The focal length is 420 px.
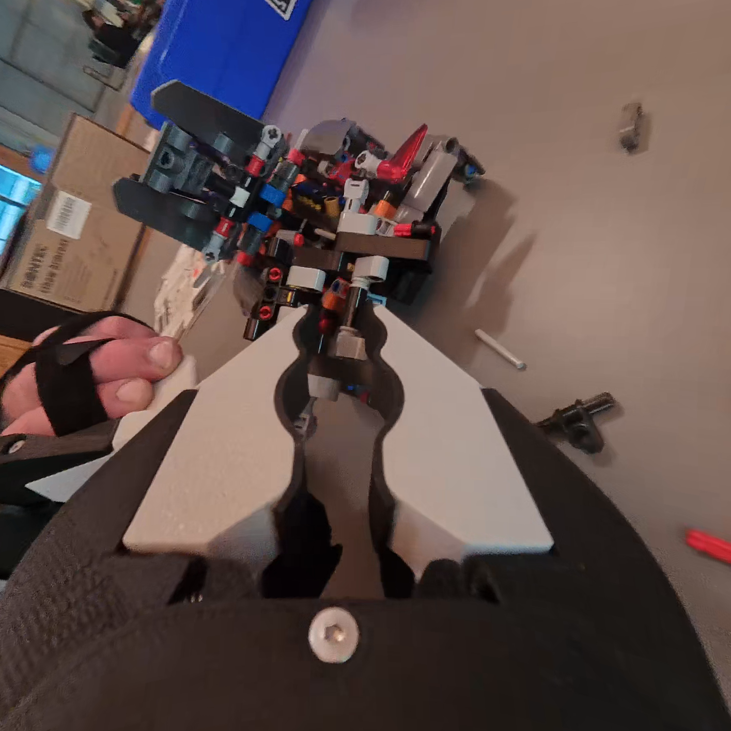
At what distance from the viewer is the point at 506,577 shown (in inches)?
2.45

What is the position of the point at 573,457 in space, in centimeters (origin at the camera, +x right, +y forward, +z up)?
(6.4, 13.6, -2.8)

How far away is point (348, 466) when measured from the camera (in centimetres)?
20.1

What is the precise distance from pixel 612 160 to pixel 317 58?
324 millimetres

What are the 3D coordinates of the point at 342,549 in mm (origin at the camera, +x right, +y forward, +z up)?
(-12, 191, -82)

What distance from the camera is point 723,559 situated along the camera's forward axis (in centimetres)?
10.5

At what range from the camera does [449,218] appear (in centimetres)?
19.8

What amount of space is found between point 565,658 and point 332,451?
167mm

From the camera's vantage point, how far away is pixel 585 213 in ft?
0.50

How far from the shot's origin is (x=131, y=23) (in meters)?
4.50

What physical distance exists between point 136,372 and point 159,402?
0.02 m

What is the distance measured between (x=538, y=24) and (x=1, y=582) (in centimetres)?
34.9

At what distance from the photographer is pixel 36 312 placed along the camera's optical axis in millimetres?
1033

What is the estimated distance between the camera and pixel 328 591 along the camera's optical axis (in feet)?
0.62

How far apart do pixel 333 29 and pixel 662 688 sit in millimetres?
455

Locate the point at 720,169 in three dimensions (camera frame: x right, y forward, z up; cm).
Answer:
(10.3, 12.7, 5.8)

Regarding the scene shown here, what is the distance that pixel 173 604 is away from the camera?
0.171ft
